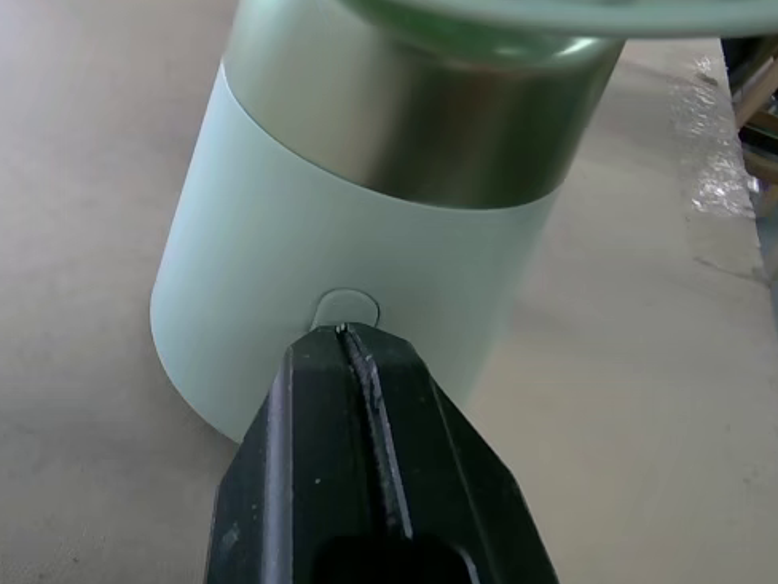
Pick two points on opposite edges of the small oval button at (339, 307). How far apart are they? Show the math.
True size ≈ 1.0 cm
Edge pixels: (316, 309), (378, 305)
Apparent size = √((378 - 316)² + (309 - 305)²) = 62 px
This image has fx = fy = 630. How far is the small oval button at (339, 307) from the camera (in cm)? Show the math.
Distance = focal length × true size / apparent size = 630 × 1.0 / 62 = 10.2 cm
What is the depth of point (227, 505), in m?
0.065
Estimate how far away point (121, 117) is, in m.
0.209
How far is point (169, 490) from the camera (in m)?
0.120
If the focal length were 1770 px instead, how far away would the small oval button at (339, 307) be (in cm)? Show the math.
Distance = focal length × true size / apparent size = 1770 × 1.0 / 62 = 28.5 cm
